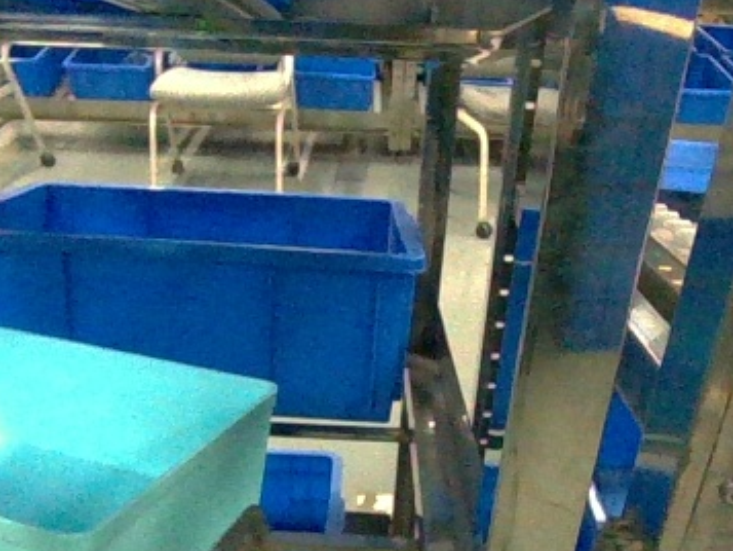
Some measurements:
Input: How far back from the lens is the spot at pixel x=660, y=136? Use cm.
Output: 26.5 centimeters
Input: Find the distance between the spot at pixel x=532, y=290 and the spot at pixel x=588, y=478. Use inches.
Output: 3.3 inches
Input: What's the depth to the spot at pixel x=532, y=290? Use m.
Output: 0.288 meters
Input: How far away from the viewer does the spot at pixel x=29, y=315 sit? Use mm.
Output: 781 millimeters
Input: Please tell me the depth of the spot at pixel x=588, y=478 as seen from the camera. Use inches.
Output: 12.5 inches
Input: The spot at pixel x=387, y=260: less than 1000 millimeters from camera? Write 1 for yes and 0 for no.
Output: 1
